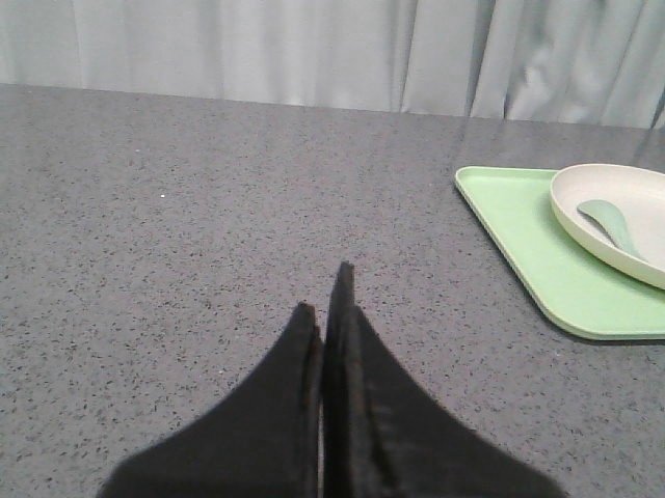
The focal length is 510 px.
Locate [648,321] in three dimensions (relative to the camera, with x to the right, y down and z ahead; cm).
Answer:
(24.5, 7.4, 39.9)

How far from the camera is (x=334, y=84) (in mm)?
733

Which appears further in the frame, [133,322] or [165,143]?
[165,143]

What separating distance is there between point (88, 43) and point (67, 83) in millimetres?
65

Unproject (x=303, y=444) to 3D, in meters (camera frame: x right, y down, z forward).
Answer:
(-0.004, 0.029, 0.069)

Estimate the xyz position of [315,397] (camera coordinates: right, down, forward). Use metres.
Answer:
(-0.003, 0.031, 0.093)

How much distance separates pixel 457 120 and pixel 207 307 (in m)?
0.529

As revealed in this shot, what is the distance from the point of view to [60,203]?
17.75 inches

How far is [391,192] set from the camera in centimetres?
53.9

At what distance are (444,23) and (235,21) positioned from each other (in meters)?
0.280

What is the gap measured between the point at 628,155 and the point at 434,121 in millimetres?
269

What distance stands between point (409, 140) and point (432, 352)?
37.9cm

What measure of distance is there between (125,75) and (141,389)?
0.519 m

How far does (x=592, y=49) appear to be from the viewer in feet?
2.453

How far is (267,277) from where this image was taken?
39.7 cm

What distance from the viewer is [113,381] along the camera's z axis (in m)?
0.301

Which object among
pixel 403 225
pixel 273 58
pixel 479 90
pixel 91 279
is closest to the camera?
pixel 91 279

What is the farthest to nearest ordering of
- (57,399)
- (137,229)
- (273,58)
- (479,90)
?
(479,90) > (273,58) > (137,229) > (57,399)

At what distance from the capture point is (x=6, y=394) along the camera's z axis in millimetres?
285

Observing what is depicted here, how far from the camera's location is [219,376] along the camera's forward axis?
312mm

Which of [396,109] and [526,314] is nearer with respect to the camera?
[526,314]

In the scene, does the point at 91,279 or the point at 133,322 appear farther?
the point at 91,279

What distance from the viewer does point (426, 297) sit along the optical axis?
39.7 centimetres
